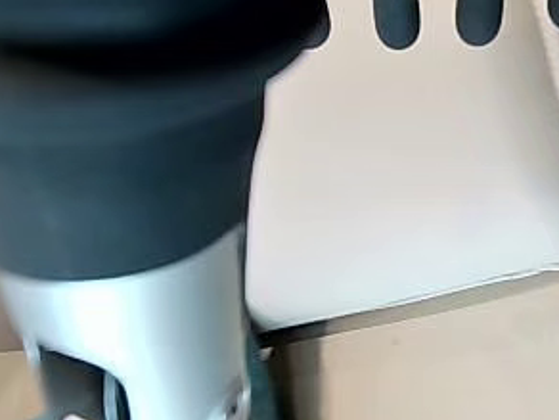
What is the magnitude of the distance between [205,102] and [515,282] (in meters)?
0.320

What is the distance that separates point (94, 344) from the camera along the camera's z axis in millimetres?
86

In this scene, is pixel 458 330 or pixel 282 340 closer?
pixel 458 330

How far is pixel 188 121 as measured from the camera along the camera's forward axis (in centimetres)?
6.5

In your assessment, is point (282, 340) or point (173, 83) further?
point (282, 340)

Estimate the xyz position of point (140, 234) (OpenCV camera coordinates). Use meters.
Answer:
(-0.016, 0.003, 0.075)

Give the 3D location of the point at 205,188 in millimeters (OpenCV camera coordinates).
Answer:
(-9, -3, 76)

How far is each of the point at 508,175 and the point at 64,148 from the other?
255 millimetres

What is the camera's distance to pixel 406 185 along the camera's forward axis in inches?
12.09

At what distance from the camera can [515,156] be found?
0.916 feet

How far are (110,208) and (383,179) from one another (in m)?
0.256

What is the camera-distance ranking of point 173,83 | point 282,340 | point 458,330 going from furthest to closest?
1. point 282,340
2. point 458,330
3. point 173,83

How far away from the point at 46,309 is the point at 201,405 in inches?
1.23

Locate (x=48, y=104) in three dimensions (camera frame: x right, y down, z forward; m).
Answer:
(-0.021, -0.010, 0.059)

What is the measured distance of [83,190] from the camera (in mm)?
68

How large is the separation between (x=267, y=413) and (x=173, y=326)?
41.1 centimetres

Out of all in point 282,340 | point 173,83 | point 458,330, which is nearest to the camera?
point 173,83

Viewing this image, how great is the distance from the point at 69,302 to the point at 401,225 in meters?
0.250

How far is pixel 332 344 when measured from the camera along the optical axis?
17.99 inches

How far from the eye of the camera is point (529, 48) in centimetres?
28.3

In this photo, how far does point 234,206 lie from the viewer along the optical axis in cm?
8.2

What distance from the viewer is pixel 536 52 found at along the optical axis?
28.4 cm
